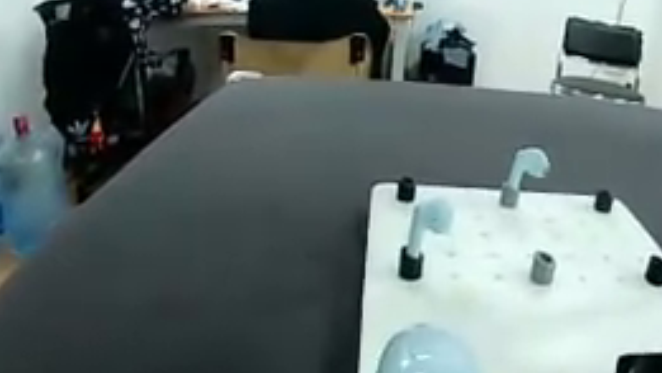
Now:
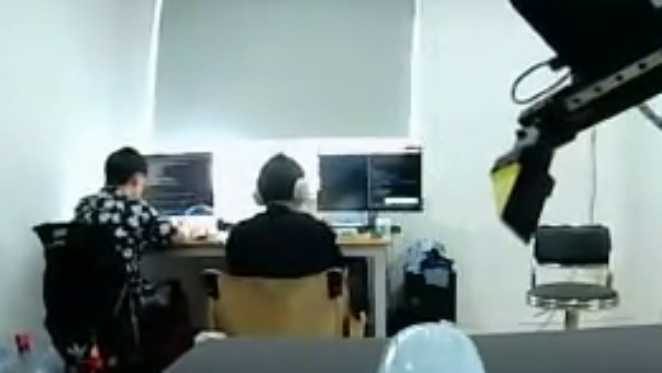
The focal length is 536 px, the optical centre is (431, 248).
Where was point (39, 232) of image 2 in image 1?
[40, 10]
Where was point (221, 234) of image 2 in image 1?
[236, 2]
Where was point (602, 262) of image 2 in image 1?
[630, 65]
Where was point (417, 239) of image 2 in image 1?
[438, 18]
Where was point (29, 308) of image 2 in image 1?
[28, 88]
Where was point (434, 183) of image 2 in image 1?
out of view
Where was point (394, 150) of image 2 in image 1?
out of view
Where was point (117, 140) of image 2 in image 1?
out of view
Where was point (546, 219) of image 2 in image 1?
[573, 15]
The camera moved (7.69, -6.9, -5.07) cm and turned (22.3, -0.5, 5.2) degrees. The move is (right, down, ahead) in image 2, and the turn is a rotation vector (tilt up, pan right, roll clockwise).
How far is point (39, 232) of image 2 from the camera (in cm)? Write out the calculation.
Match in image 1: (40, 10)
Lens distortion: too large to triangulate
Depth: about 171.4 cm
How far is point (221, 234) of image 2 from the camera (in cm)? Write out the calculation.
Match in image 1: (236, 2)
Lens distortion: too large to triangulate
Depth: about 236.6 cm
